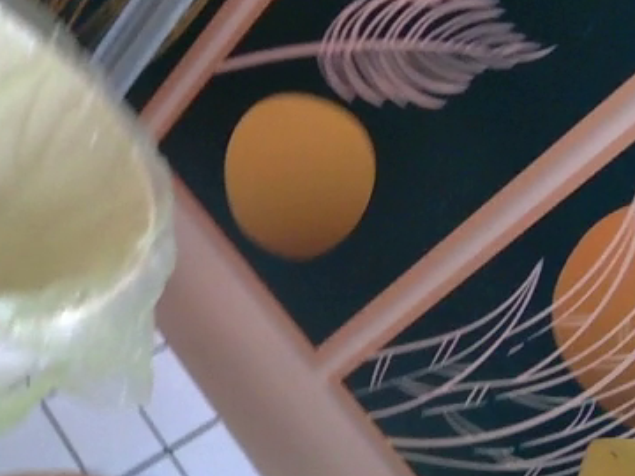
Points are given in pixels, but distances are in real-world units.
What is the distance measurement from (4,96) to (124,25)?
389 millimetres

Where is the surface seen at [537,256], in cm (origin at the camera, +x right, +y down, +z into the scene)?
(19.9, 1.6, 67.4)

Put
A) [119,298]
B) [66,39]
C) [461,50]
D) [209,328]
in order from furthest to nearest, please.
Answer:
[209,328] > [461,50] > [66,39] > [119,298]

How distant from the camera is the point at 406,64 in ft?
2.28

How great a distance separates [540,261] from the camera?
67.3 centimetres

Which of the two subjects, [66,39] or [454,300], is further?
[454,300]

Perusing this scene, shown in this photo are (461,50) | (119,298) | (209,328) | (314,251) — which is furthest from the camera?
(209,328)

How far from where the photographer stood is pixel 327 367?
2.548 ft

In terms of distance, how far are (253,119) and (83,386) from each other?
0.49 meters

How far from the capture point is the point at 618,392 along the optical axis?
66.2 centimetres

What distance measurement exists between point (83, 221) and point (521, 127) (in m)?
0.42

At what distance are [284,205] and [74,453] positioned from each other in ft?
1.11

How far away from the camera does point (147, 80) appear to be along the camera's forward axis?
0.82 meters

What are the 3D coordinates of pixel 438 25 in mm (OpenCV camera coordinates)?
(113, -203, 677)

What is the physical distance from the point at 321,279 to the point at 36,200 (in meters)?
0.39

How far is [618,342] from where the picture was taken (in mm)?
656

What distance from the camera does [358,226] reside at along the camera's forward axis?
0.74m

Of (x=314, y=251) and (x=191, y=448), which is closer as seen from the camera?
(x=191, y=448)

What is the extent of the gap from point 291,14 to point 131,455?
0.47 meters

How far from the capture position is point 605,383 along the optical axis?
66.5 cm

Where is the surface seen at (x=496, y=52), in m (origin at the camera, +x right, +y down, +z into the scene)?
(0.162, -0.171, 0.661)

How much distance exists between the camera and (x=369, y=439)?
76.7 centimetres

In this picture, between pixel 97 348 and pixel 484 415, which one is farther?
pixel 484 415
